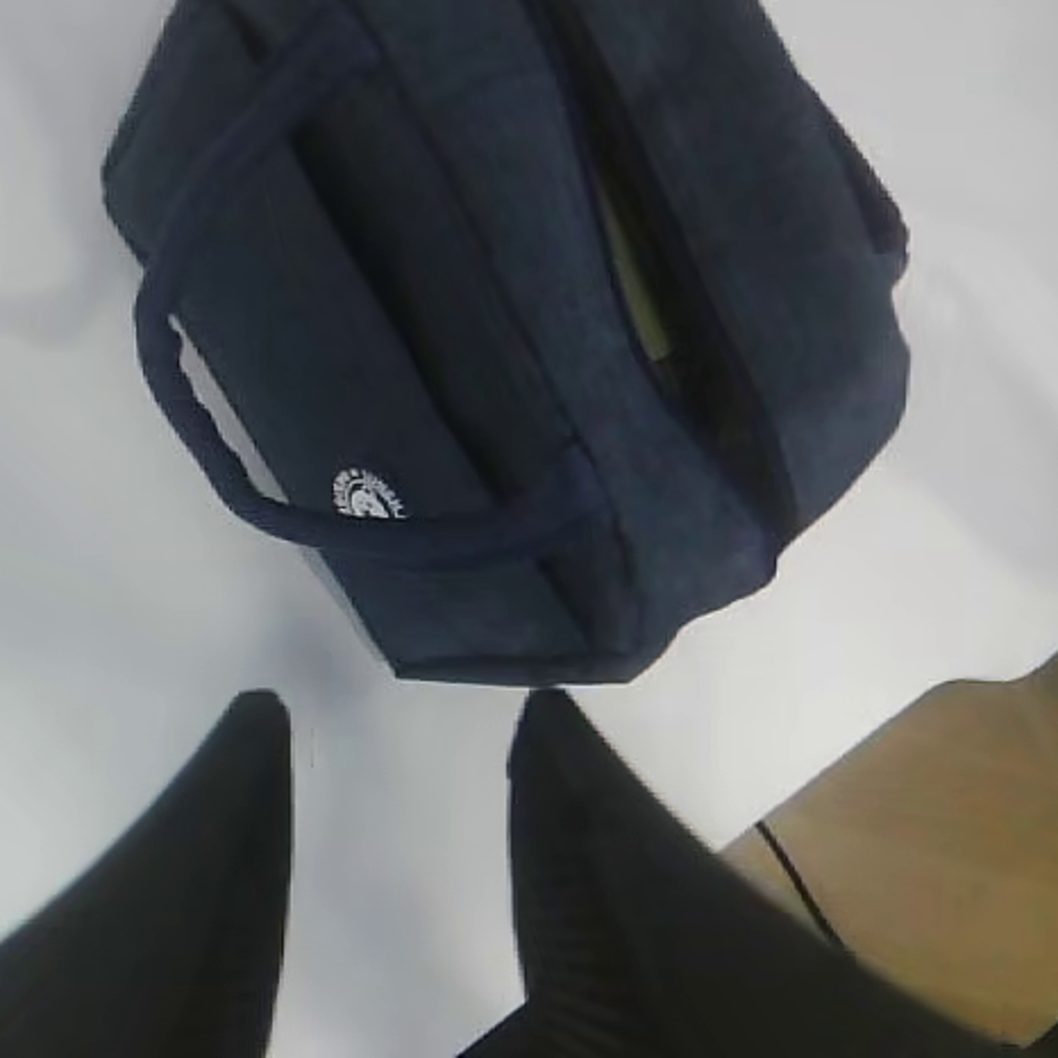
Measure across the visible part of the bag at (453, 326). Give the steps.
Real span ≈ 20.8 cm
Endpoints: (137, 326), (895, 326)
Apparent span = 895 − 137 = 758 px
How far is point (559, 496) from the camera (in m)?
0.27
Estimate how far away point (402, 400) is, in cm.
31.5
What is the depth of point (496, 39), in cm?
26.5
